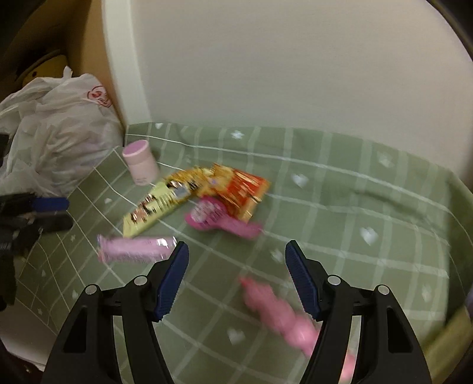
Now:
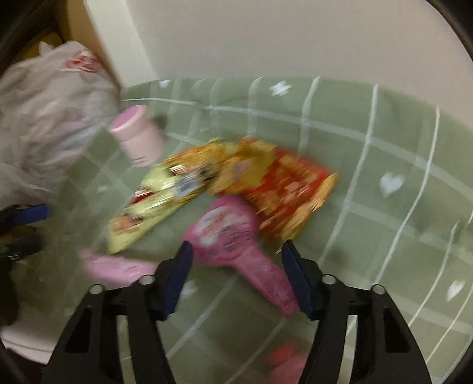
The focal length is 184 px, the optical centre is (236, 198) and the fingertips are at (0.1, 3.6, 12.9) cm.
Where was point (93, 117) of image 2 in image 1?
[106, 143]
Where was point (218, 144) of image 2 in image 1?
[200, 169]
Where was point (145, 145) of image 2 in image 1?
[147, 169]
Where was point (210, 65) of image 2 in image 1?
[194, 117]
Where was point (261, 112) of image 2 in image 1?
[225, 149]
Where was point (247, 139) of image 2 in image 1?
[217, 165]
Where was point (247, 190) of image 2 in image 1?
[219, 192]
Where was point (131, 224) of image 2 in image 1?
[143, 216]
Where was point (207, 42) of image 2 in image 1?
[193, 101]
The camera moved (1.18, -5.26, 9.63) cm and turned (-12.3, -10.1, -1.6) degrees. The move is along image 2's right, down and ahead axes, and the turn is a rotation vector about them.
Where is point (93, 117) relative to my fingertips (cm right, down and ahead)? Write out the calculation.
Match in image 1: (106, 143)
Lens distortion: too large to triangulate
Estimated depth ≈ 17.9 cm
Right of the camera ≈ -20.0 cm
Down from the camera ≈ -11.3 cm
Offset = (right, down, depth) − fingertips = (-20.0, -11.3, 17.9) − (0.1, 3.6, 12.9) = (-20.1, -14.9, 5.0) cm
Would the fingertips close on that exact spot? no
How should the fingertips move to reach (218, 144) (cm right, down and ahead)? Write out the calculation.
Match in image 1: (200, 169)
Lens distortion: small
Without the rotation = (200, 169) rotated by (12.3, 10.1, 1.6) degrees = (233, 127)
Shift in y = 127 − 144 = -17 px
Pixels from centre = 127 − 198 = -71 px
Depth = (focal length × move down − pixels from centre × move ahead) / shift = (184 × (-5.26) − (-71) × 9.63) / (-17) = (-967.84 − (-683.73)) / (-17) = -284.11 / (-17) = 16.7 cm
Right of the camera = (x − centre x) × depth / focal length = (218 − 236) × 16.7 / 184 = -1.6 cm
Down from the camera = (y − centre y) × depth / focal length = (144 − 198) × 16.7 / 184 = -4.9 cm
Offset = (right, down, depth) − fingertips = (-1.6, -4.9, 16.7) − (0.1, 3.6, 12.9) = (-1.7, -8.5, 3.8) cm
Would the fingertips close on that exact spot? no
